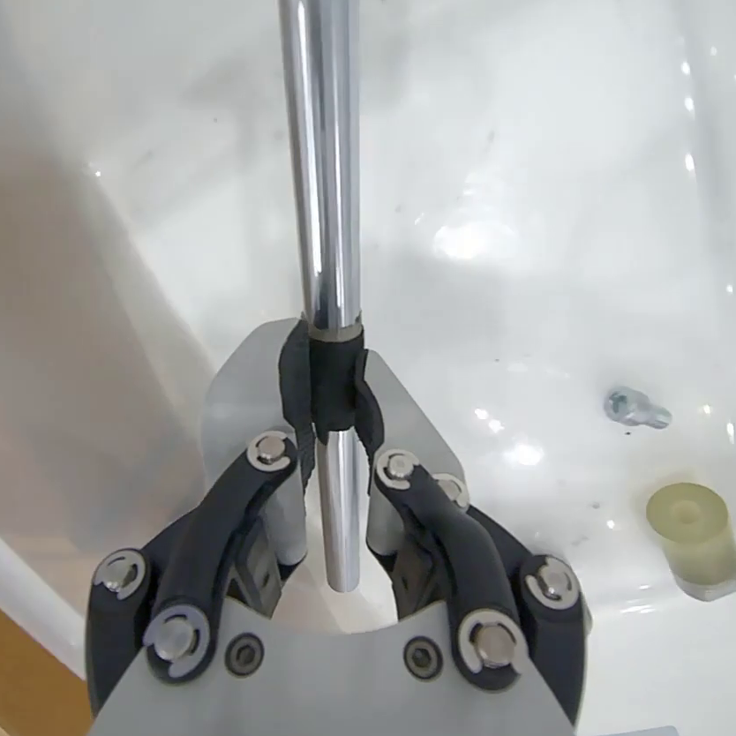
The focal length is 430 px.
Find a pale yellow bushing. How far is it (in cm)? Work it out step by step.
Location: (693, 540)
Endpoints: (664, 554), (730, 526)
Size in pixels = √((730 - 664)² + (554 - 526)²) = 72 px
True size ≈ 2.6 cm
Distance from the camera = focal length · true size / size in pixels = 430 · 2.6 / 72 = 15.5 cm
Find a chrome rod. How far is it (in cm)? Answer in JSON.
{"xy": [319, 151], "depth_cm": 8.9}
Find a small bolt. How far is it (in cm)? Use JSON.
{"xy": [638, 407], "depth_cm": 14.4}
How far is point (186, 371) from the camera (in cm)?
17.4
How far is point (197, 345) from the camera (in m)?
0.169
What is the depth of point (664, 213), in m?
0.118
